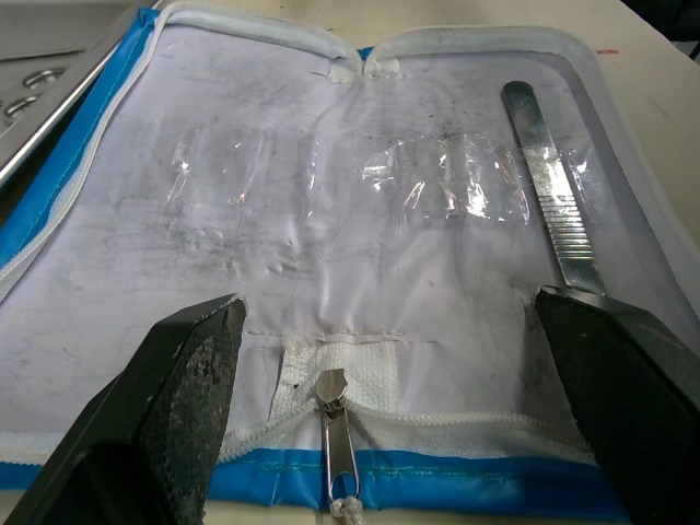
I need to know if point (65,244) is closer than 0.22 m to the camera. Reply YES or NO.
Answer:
YES.
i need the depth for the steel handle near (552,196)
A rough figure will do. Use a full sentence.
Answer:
The camera depth at the steel handle near (552,196) is 0.12 m.
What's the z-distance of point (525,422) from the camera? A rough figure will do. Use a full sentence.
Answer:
The camera's distance to point (525,422) comes out to 0.09 m.
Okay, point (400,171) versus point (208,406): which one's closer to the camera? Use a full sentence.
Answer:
In the depth comparison of point (400,171) and point (208,406), the closer one is point (208,406).
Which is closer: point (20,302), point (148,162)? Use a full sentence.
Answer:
Of the two, point (20,302) and point (148,162), the one nearest the camera is point (20,302).
